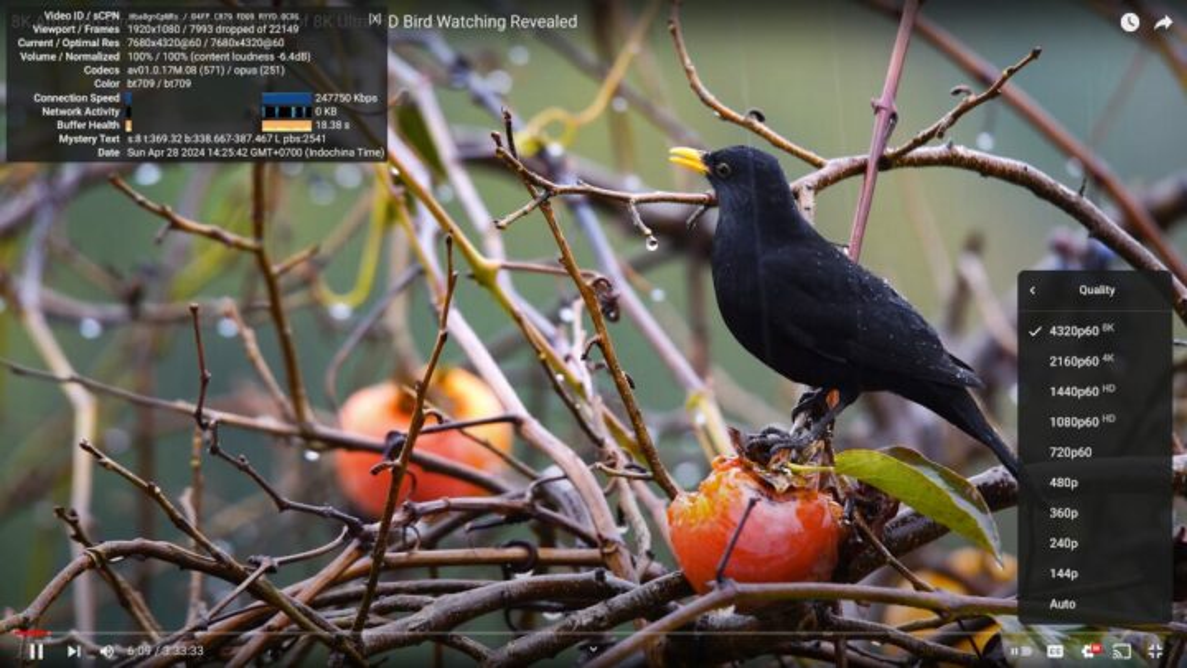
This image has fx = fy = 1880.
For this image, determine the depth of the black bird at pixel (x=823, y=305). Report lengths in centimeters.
86.7 cm
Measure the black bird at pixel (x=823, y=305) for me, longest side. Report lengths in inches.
8.5 in
